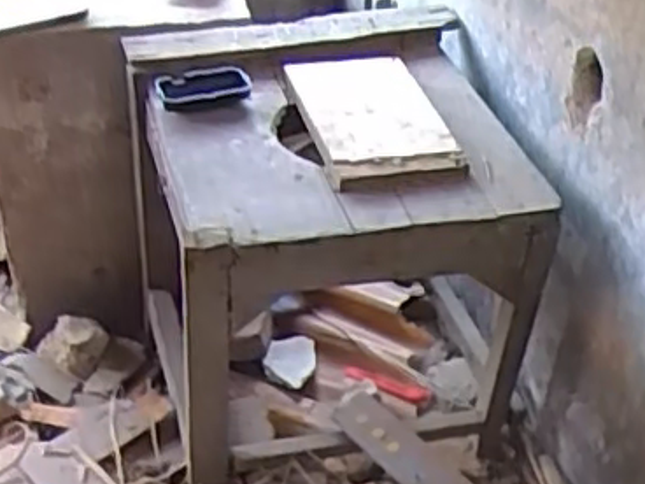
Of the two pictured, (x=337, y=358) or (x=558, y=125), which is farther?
(x=337, y=358)

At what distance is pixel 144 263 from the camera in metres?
1.418

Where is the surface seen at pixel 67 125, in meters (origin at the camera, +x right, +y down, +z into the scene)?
(-0.337, -0.155, 1.343)

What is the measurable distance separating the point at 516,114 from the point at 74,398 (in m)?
0.720

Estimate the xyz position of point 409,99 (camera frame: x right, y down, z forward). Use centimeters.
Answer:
(10.5, -17.3, 119.7)

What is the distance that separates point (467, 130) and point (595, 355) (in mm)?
319

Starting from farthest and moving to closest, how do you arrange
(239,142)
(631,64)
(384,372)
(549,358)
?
(384,372)
(549,358)
(239,142)
(631,64)

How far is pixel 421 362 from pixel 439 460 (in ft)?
0.653

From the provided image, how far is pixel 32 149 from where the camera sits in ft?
4.540

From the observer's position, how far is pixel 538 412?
135.3cm

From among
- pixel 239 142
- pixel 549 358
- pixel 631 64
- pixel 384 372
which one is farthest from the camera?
pixel 384 372

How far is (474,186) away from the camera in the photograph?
3.636ft

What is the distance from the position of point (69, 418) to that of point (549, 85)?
764 millimetres

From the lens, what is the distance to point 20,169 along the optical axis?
1404 millimetres

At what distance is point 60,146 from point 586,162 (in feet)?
2.305

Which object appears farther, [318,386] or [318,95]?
[318,386]

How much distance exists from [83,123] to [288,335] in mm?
439

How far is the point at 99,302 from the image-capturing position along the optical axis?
4.825ft

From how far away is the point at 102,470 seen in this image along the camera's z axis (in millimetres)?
1256

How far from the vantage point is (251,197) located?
3.531 feet

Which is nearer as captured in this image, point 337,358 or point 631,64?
point 631,64

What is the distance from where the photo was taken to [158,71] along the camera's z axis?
122.4 centimetres

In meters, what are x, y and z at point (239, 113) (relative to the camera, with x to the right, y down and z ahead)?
(-0.099, -0.154, 1.194)
